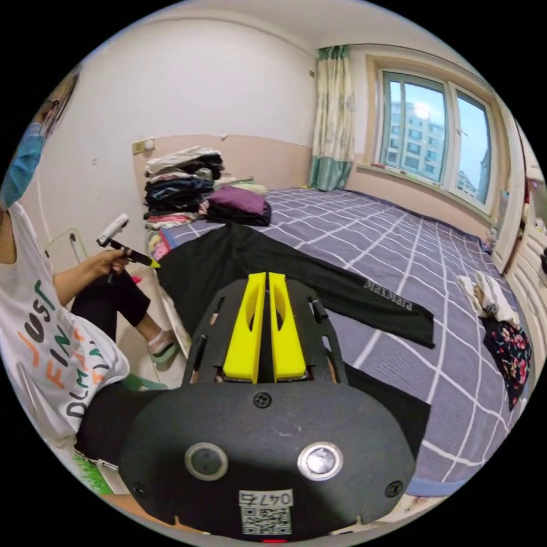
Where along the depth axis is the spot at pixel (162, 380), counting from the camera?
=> That's 21.4 inches.
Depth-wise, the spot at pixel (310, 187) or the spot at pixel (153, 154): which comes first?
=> The spot at pixel (153, 154) is in front.
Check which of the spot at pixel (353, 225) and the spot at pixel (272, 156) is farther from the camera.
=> The spot at pixel (272, 156) is more distant.
